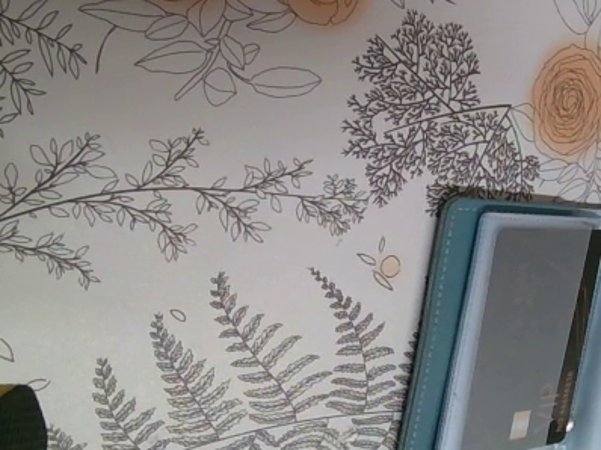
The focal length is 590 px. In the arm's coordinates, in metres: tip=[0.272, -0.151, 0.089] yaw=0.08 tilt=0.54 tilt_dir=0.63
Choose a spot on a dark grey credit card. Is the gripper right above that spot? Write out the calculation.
Dark grey credit card: pixel (544, 269)
Spot straight below the gripper: (197, 277)
Gap right in the picture ~ 0.119 m
Gap up in the picture ~ -0.013 m
Picture right, in the arm's axes = (cos(yaw), sin(yaw)) = (cos(0.08), sin(0.08)) = (0.997, 0.080)
Picture up, in the arm's axes = (-sin(yaw), cos(yaw)) = (-0.080, 0.997)
Move = gap right * picture right + gap up * picture up = 0.119 * (0.997, 0.080) + (-0.013) * (-0.080, 0.997) = (0.120, -0.003) m
New position = tip + move = (0.272, -0.151) + (0.120, -0.003) = (0.392, -0.154) m
Length of the move = sqrt(0.120**2 + (-0.003)**2) = 0.120 m
Lined up (within 0.02 m)? 0.120 >= 0.02, so no
